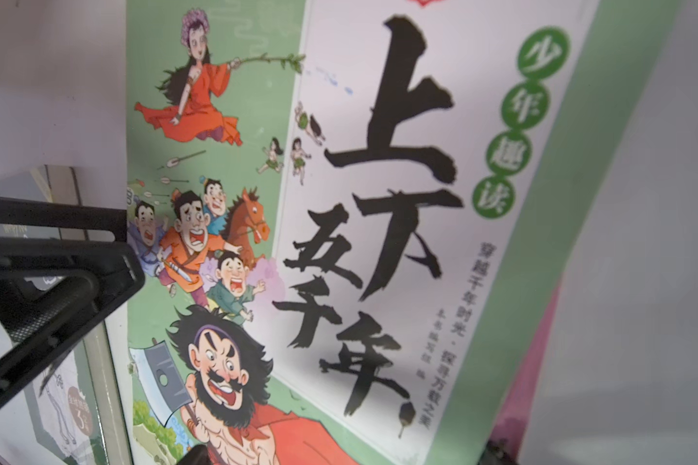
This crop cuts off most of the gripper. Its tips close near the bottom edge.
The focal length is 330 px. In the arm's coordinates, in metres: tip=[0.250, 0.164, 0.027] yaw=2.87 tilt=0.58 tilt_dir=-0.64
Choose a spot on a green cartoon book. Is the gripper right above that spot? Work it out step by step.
Green cartoon book: at (370, 145)
Where the gripper would land: (374, 422)
Error right in the image ≈ -0.004 m
Error up in the image ≈ 0.084 m
Image right, in the arm's axes = (cos(yaw), sin(yaw)) = (cos(2.87), sin(2.87)) = (-0.963, 0.268)
Image up, in the arm's axes = (-sin(yaw), cos(yaw)) = (-0.268, -0.963)
Move = error right * image right + error up * image up = -0.004 * (-0.963, 0.268) + 0.084 * (-0.268, -0.963) = (-0.019, -0.082) m
New position = tip + move = (0.250, 0.164) + (-0.019, -0.082) = (0.231, 0.082) m
Length of the move = sqrt((-0.019)^2 + (-0.082)^2) = 0.084 m
Lined up (within 0.02 m)? 0.084 >= 0.02, so no
